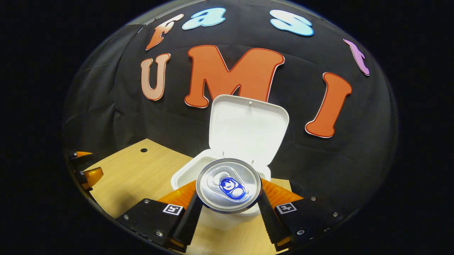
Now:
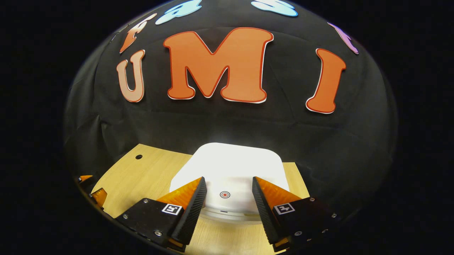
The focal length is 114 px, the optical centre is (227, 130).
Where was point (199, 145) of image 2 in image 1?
[201, 150]
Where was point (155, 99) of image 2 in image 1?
[171, 101]
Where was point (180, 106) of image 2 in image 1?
[192, 112]
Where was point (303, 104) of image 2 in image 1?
[303, 127]
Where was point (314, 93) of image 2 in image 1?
[314, 117]
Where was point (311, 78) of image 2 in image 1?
[314, 102]
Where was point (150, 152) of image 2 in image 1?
[156, 148]
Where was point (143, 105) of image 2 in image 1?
[159, 104]
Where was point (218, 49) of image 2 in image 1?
[234, 67]
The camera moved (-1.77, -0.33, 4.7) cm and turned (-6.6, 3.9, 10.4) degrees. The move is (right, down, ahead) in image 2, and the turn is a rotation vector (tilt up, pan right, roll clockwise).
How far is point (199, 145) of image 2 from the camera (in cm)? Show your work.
Match in image 1: (201, 150)
Lens distortion: small
Without the rotation = (201, 150) rotated by (6.6, -3.9, -10.4) degrees = (196, 142)
Disparity in x = 196 − 199 = -3 px, too small to triangulate
Depth by eye ≈ 53.6 cm
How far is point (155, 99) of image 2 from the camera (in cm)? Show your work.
Match in image 1: (171, 101)
Lens distortion: too large to triangulate
Depth by eye ≈ 39.4 cm
